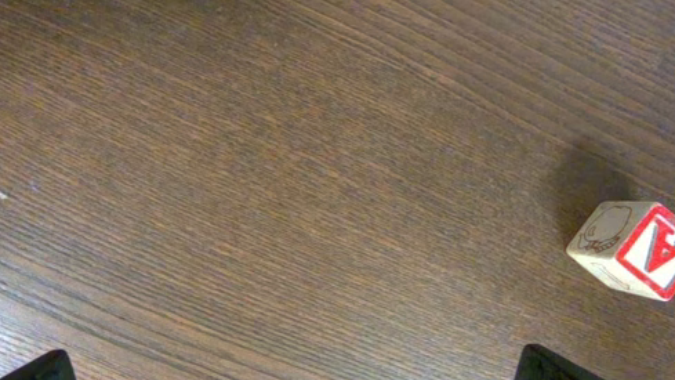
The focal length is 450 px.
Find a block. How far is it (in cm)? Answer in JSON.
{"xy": [639, 249], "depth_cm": 17.7}
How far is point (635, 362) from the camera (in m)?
0.21
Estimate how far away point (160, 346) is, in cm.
20.0
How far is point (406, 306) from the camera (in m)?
0.20
